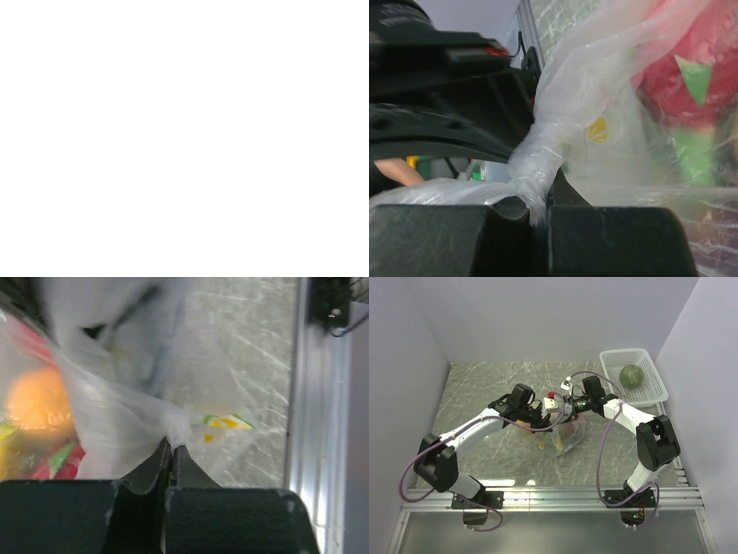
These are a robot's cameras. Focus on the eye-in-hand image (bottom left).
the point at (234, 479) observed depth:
0.308 m
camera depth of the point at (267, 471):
0.317 m
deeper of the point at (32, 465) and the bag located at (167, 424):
the point at (32, 465)
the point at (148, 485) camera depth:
0.074 m
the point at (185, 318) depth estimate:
0.319 m
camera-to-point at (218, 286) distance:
0.333 m
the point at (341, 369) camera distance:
0.351 m
